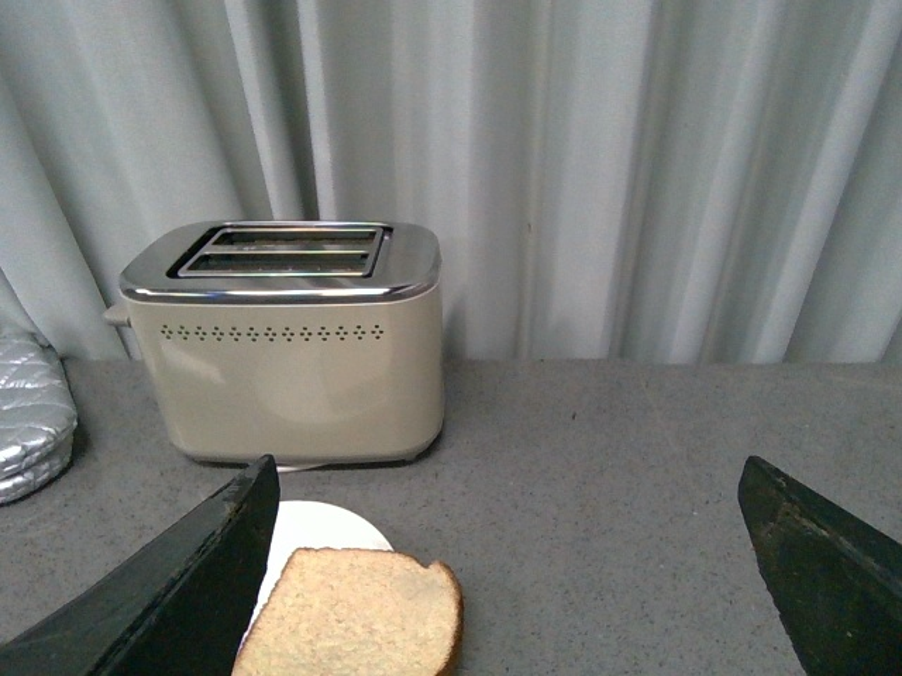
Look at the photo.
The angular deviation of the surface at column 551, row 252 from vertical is 1°.
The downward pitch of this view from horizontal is 29°.
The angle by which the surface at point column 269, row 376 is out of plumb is 2°.
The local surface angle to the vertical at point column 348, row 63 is 4°.
